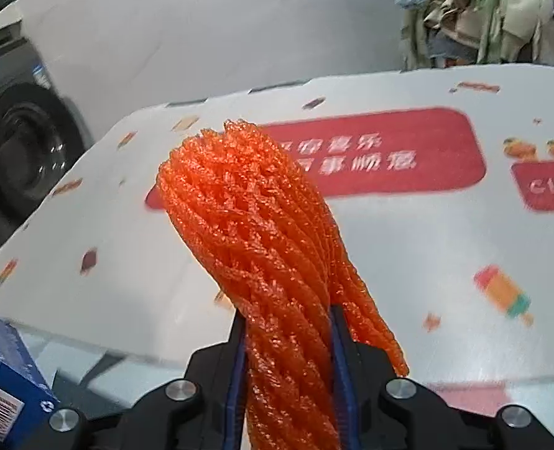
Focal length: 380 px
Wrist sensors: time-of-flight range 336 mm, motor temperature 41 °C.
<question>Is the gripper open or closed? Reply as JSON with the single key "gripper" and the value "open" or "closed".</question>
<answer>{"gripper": "closed"}</answer>
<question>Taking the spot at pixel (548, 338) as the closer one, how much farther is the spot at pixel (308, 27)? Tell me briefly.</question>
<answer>About 94.1 cm.</answer>
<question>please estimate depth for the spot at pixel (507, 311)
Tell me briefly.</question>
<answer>20.5 cm or so.</answer>
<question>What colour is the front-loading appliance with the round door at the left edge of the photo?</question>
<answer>The appliance is dark grey.</answer>
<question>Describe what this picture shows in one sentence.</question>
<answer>A dark gripper holds up an orange, ridged, mesh-like item above a white surface decorated with red panels, Chinese characters and small colourful marks.</answer>
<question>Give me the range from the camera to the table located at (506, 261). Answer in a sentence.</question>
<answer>It's about 23.3 cm away.</answer>
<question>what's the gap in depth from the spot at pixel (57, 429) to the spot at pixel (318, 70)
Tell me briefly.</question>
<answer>About 115.0 cm further away.</answer>
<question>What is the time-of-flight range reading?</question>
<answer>The time-of-flight range reading is 336 mm.</answer>
